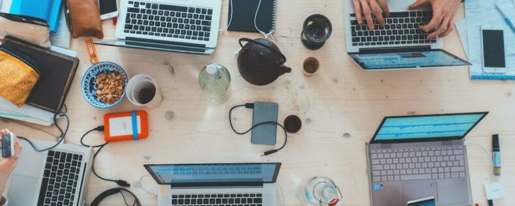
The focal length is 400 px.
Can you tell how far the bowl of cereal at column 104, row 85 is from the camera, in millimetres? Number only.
1093
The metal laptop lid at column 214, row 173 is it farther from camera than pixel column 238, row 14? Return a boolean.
False
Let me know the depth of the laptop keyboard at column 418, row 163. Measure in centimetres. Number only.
110.6
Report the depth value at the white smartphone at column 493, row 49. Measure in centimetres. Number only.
116.0
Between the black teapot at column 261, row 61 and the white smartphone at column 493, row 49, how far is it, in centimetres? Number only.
70.4
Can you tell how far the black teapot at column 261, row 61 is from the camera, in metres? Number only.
0.987
